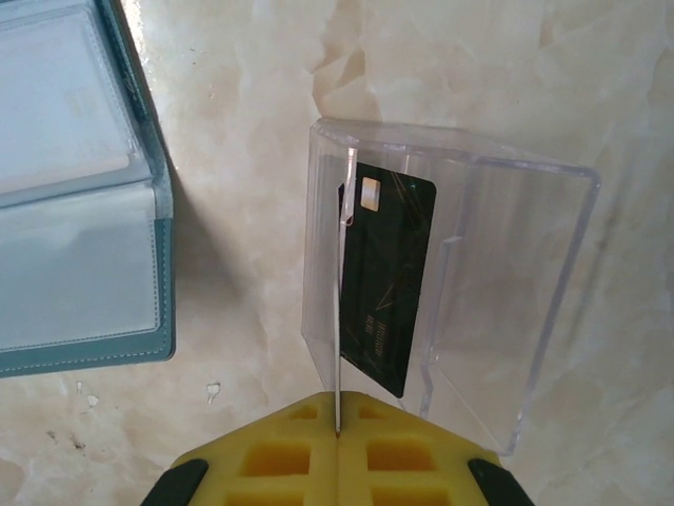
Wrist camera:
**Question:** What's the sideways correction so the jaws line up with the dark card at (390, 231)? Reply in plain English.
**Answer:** Just about 0.7 inches right.

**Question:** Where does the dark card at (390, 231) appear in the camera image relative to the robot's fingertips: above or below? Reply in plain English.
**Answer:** The dark card at (390, 231) appears above the robot's fingertips in the camera image.

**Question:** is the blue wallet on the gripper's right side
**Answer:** no

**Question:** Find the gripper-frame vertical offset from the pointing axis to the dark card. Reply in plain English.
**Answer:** I'd say 0.7 inches up.

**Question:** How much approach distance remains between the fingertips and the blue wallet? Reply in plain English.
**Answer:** Roughly 3.8 inches.

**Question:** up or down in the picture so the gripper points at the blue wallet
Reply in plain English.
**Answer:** Up, as the camera sees it.

